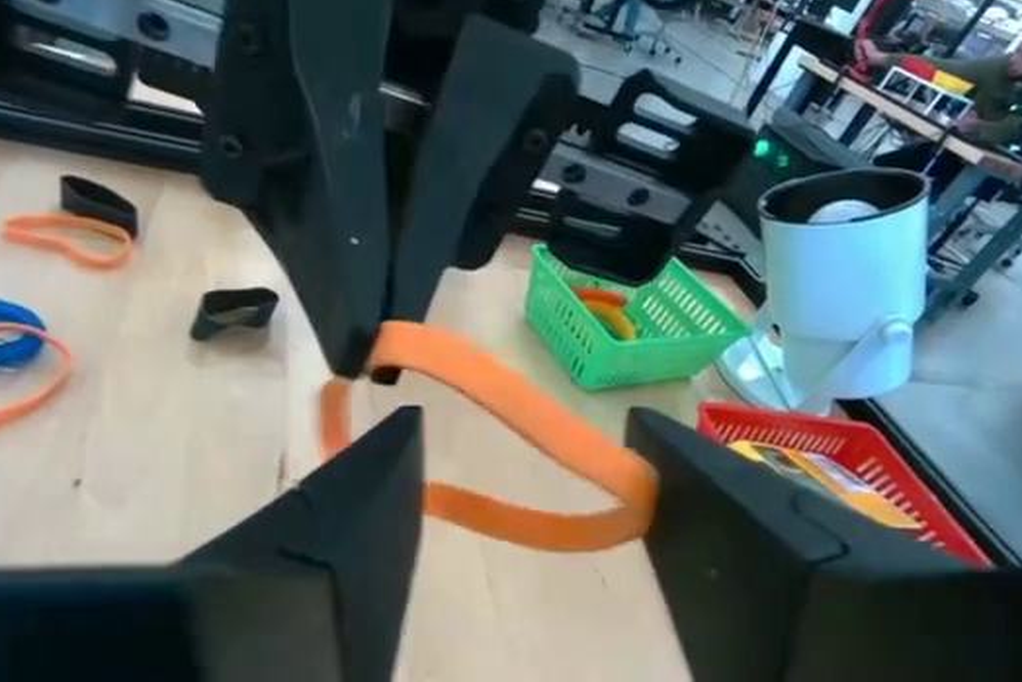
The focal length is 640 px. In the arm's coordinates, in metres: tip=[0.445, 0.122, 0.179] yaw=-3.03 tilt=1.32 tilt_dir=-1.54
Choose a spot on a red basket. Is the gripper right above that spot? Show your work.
Red basket: pixel (849, 440)
Going straight down, the gripper lands: below the picture
Offset right in the picture ≈ 0.308 m
Offset up in the picture ≈ 0.229 m
Picture right, in the arm's axes = (cos(yaw), sin(yaw)) = (cos(-3.03), sin(-3.03)) = (-0.994, -0.111)
Picture up, in the arm's axes = (-sin(yaw), cos(yaw)) = (0.111, -0.994)
Move = offset right * picture right + offset up * picture up = 0.308 * (-0.994, -0.111) + 0.229 * (0.111, -0.994) = (-0.281, -0.262) m
Goal = tip + move = (0.445, 0.122) + (-0.281, -0.262) = (0.164, -0.140) m
Length of the move = sqrt((-0.281)^2 + (-0.262)^2) = 0.384 m
Lined up (within 0.02 m)? 0.384 >= 0.02, so no
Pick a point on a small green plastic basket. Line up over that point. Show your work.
Small green plastic basket: pixel (669, 356)
Going straight down, the gripper lands: below the picture
Offset right in the picture ≈ 0.187 m
Offset up in the picture ≈ 0.282 m
Picture right, in the arm's axes = (cos(yaw), sin(yaw)) = (cos(-3.03), sin(-3.03)) = (-0.994, -0.111)
Picture up, in the arm's axes = (-sin(yaw), cos(yaw)) = (0.111, -0.994)
Move = offset right * picture right + offset up * picture up = 0.187 * (-0.994, -0.111) + 0.282 * (0.111, -0.994) = (-0.155, -0.301) m
Goal = tip + move = (0.445, 0.122) + (-0.155, -0.301) = (0.290, -0.179) m
Length of the move = sqrt((-0.155)^2 + (-0.301)^2) = 0.339 m
Already lined up (within 0.02 m)? 0.339 >= 0.02, so no
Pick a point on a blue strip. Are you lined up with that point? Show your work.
Blue strip: pixel (18, 350)
Going straight down, the gripper lands: below the picture
Offset right in the picture ≈ -0.192 m
Offset up in the picture ≈ 0.170 m
Picture right, in the arm's axes = (cos(yaw), sin(yaw)) = (cos(-3.03), sin(-3.03)) = (-0.994, -0.111)
Picture up, in the arm's axes = (-sin(yaw), cos(yaw)) = (0.111, -0.994)
Move = offset right * picture right + offset up * picture up = -0.192 * (-0.994, -0.111) + 0.170 * (0.111, -0.994) = (0.210, -0.148) m
Goal = tip + move = (0.445, 0.122) + (0.210, -0.148) = (0.655, -0.026) m
Length of the move = sqrt(0.210^2 + (-0.148)^2) = 0.257 m
Lined up (within 0.02 m)? 0.257 >= 0.02, so no
